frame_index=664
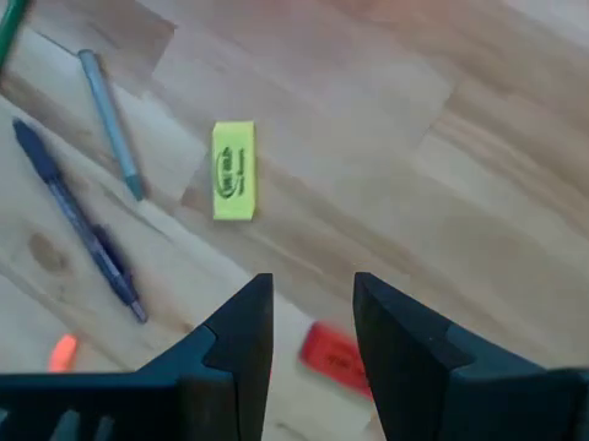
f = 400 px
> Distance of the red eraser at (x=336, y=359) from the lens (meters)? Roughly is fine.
I'd estimate 0.19 m.
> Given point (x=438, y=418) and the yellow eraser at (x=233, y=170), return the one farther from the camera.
the yellow eraser at (x=233, y=170)
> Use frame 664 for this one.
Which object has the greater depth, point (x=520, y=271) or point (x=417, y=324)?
Point (x=520, y=271) is more distant.
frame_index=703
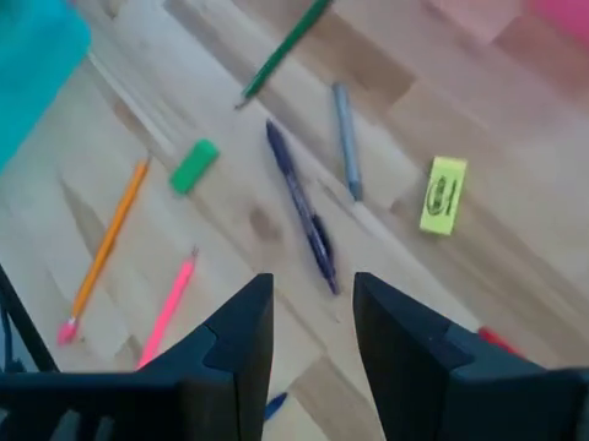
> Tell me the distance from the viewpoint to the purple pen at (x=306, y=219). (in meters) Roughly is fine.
Maybe 0.29 m.
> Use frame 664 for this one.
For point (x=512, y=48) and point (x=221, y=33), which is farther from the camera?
It's point (x=221, y=33).
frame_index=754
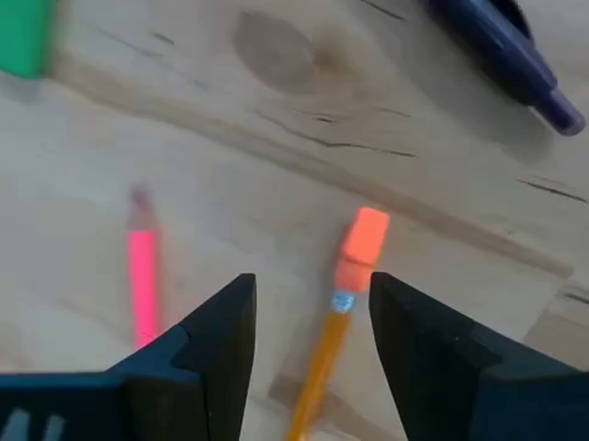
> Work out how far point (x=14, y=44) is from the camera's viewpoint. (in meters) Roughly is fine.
It's about 0.12 m away.
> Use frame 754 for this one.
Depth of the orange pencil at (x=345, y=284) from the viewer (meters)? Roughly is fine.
Looks like 0.12 m.
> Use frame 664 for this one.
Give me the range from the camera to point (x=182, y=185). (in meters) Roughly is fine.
Approximately 0.21 m.
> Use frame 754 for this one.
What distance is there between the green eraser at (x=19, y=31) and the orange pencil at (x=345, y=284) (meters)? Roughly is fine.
It's about 0.13 m.
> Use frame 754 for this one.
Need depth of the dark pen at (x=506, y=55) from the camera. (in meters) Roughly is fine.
Estimated at 0.10 m.
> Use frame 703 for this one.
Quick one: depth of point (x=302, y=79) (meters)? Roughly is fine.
Depth: 0.31 m.
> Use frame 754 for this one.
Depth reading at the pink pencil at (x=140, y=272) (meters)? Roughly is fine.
0.14 m or so.
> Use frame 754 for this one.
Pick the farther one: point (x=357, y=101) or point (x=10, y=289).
Point (x=10, y=289), by depth.
